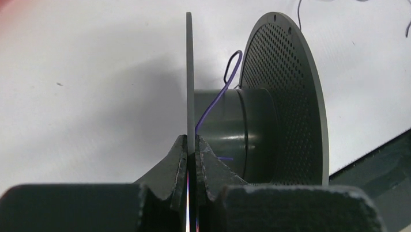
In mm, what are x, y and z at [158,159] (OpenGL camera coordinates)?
(-61, -57, -327)

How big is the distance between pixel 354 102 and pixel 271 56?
289mm

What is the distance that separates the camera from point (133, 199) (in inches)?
1.26

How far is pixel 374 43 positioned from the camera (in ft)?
1.357

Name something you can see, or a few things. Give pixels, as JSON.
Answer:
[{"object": "cable", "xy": [215, 98]}]

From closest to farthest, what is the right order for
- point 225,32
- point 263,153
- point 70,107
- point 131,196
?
point 131,196, point 263,153, point 70,107, point 225,32

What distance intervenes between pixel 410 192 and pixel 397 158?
0.061 metres

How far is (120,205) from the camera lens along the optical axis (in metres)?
0.031

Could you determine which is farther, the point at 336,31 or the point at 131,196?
the point at 336,31

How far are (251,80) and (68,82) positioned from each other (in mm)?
226

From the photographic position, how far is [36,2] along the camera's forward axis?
29.9cm

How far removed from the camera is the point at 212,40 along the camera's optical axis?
1.147 ft

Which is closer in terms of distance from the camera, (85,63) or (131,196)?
(131,196)

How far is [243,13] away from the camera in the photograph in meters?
0.362

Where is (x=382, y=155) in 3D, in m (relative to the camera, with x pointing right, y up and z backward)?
(0.289, -0.065, -0.414)

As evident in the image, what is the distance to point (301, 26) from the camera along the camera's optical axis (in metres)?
0.383

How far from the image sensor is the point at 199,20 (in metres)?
0.346

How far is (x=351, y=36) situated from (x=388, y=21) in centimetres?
8.2
